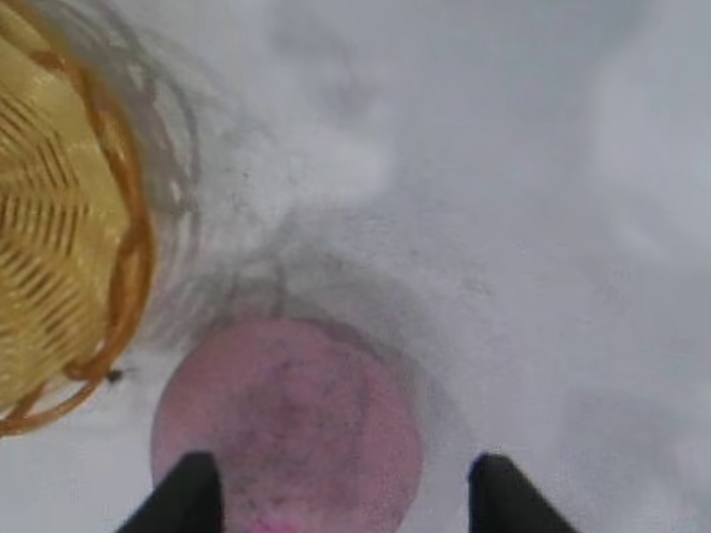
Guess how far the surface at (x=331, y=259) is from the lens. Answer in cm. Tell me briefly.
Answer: Depth: 22.4 centimeters.
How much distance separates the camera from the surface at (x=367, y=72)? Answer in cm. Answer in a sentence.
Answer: It's about 21.5 centimeters away.
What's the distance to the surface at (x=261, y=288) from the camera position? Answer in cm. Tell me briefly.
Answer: Roughly 22.7 centimeters.
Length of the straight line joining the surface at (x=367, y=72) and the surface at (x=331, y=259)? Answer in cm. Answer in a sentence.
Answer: They're about 4.5 centimeters apart.
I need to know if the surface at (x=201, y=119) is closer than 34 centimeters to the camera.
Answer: yes
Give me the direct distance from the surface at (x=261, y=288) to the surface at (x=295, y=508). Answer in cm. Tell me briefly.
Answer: About 6.2 centimeters.
